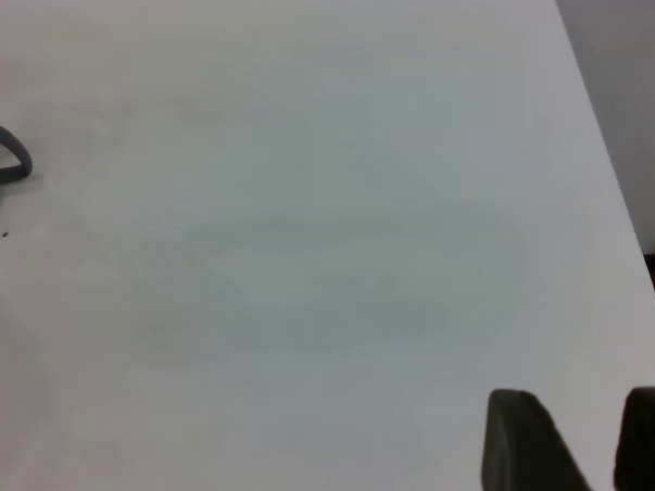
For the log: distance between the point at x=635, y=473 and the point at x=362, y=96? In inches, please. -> 22.2
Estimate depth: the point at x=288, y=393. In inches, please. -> 19.2
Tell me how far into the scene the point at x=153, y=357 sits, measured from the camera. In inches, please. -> 19.5
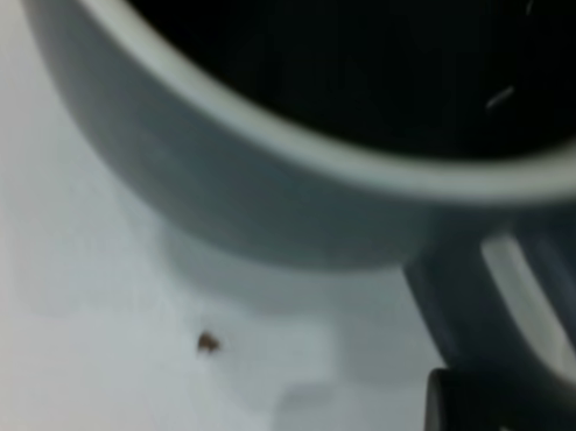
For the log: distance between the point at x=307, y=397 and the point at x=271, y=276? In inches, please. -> 1.1
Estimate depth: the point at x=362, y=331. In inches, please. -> 6.5
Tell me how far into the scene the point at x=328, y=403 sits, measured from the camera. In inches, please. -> 6.4
